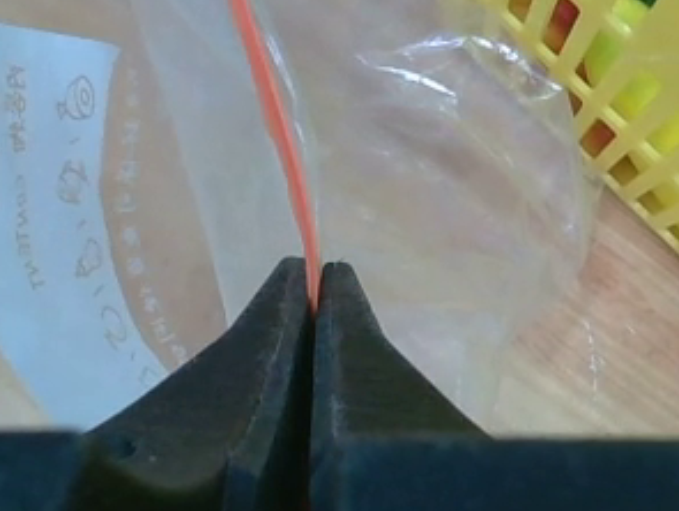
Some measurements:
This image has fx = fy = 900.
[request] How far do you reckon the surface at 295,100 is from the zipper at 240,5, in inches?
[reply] About 1.6 in.
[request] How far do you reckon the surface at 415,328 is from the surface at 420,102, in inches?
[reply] About 3.4 in.
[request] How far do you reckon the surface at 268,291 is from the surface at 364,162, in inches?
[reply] About 8.4 in.
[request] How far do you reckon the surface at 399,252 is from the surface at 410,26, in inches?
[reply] About 3.5 in.
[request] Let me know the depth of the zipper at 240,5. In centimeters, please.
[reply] About 33.4 cm.
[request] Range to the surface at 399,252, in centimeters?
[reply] About 33.4 cm.
